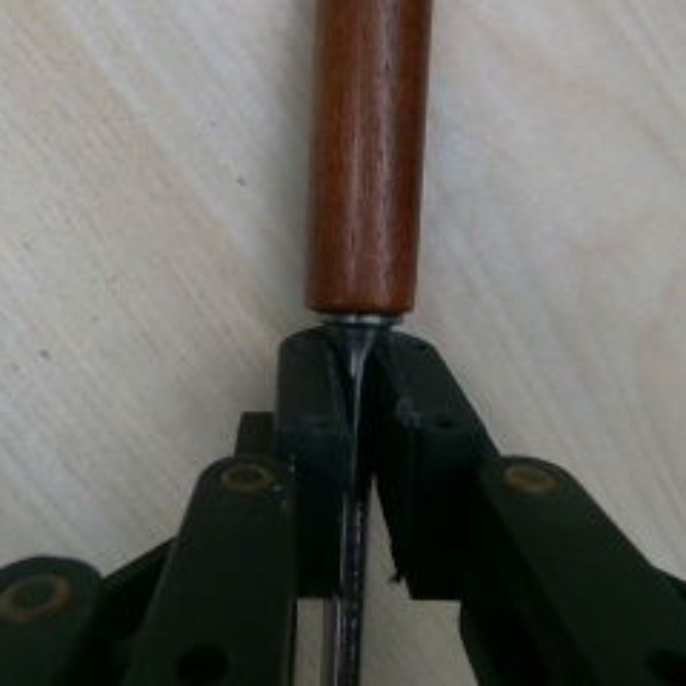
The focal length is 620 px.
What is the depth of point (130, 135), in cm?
10.2
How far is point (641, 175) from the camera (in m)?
0.119
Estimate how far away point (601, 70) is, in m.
0.115
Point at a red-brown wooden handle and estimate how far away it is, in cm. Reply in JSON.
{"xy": [370, 32], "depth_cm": 7.5}
